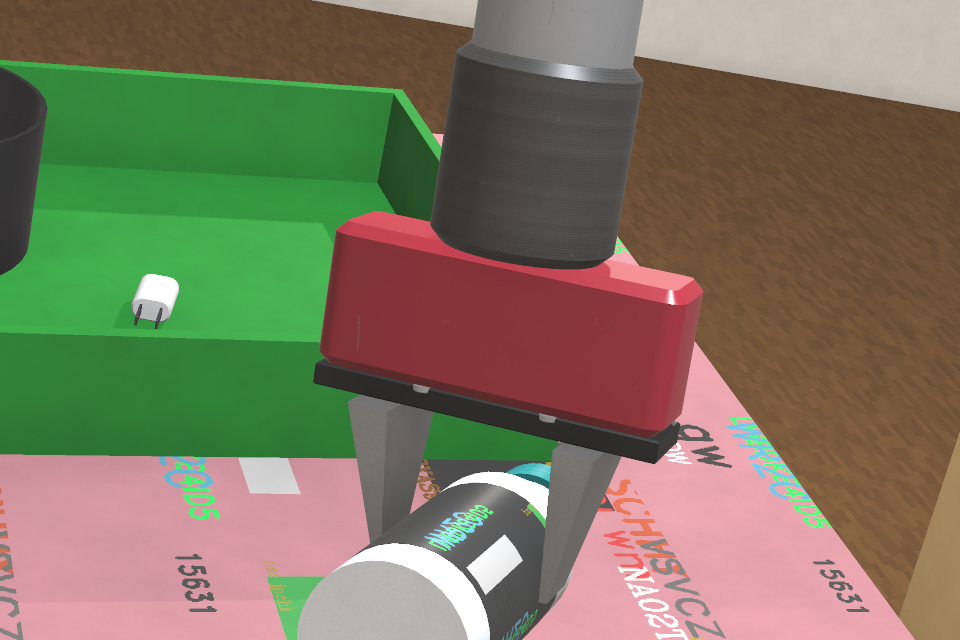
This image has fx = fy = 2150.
(1) From the bottle @ 445,568, how far is the plug @ 154,298?
Solution: 84.5 centimeters
(2) Report the depth value at the plug @ 154,298.
Solution: 132.9 centimeters
(3) Determine the distance from the spot at 70,530 to the spot at 289,399.
Solution: 15.3 centimeters
(4) Which is the more distant of the bottle @ 445,568 and the spot at 70,530?
Solution: The spot at 70,530
(5) How far is it from the spot at 654,253 over to the spot at 414,405?
Solution: 344.3 centimeters
(6) From the camera, how far is the spot at 109,572?
Solution: 108.9 centimeters
(7) For this image, determine the depth of the spot at 64,363.
Solution: 115.5 centimeters
(8) Give an estimate of the distance between the spot at 64,363 and the spot at 60,127.
Solution: 39.5 centimeters
